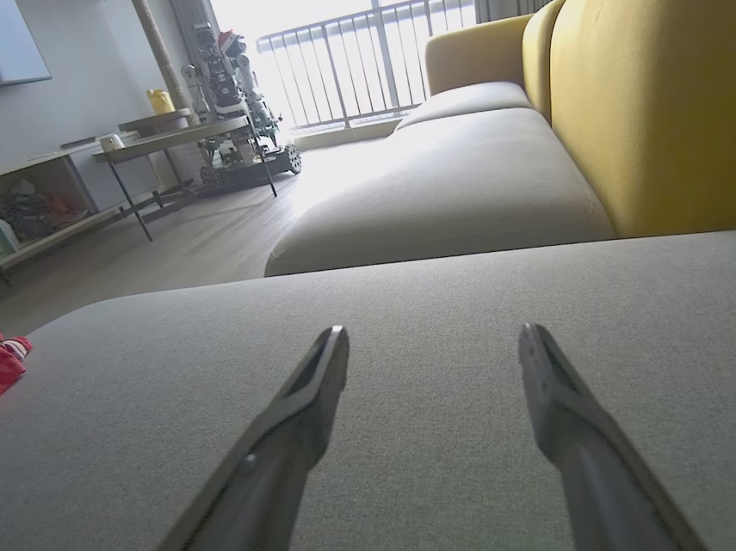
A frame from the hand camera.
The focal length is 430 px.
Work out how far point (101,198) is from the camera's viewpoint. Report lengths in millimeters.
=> 2558
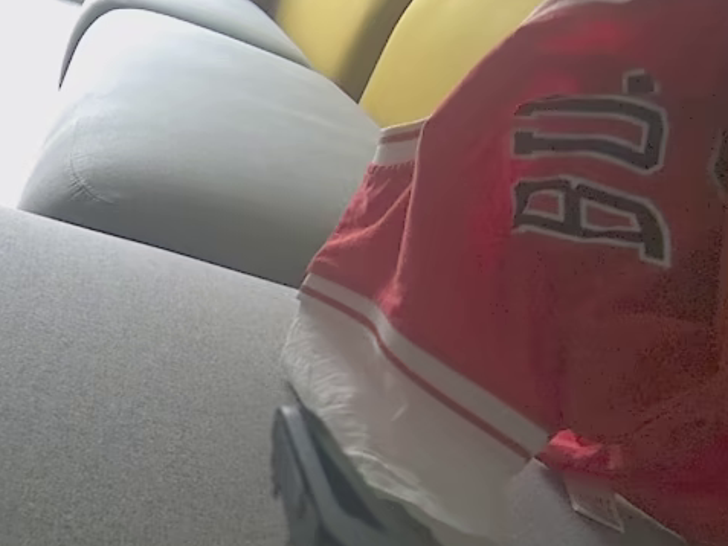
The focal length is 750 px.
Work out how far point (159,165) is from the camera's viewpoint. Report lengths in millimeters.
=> 710
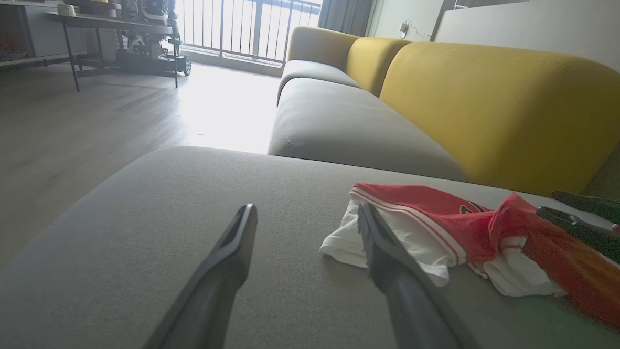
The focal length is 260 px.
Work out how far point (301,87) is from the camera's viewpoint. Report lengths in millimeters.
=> 1248
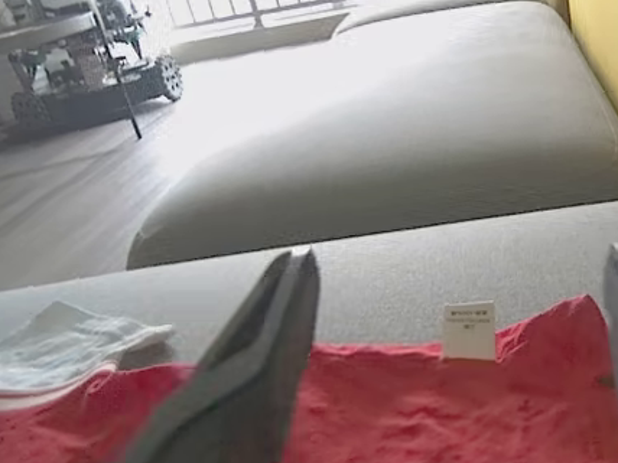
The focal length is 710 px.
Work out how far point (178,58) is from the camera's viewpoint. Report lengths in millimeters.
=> 4209
